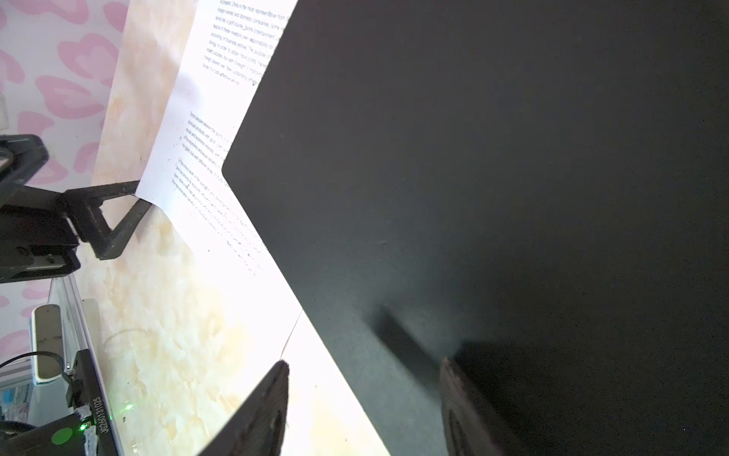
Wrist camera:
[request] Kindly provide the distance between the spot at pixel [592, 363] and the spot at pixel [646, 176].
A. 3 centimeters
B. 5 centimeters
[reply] B
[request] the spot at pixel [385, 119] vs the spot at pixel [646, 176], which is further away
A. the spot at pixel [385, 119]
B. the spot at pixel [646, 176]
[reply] A
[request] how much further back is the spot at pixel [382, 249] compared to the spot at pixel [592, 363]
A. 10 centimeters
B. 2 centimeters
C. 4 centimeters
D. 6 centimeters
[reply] C
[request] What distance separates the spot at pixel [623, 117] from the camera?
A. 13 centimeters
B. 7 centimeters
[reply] B
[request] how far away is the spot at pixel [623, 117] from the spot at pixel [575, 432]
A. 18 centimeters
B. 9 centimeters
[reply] B
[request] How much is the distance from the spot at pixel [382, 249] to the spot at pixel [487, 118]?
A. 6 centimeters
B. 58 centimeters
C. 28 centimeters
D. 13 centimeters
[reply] A
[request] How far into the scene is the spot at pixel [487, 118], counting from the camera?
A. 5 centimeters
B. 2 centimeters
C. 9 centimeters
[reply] C
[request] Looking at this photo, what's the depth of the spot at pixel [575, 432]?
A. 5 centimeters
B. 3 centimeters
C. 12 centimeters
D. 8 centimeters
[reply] D
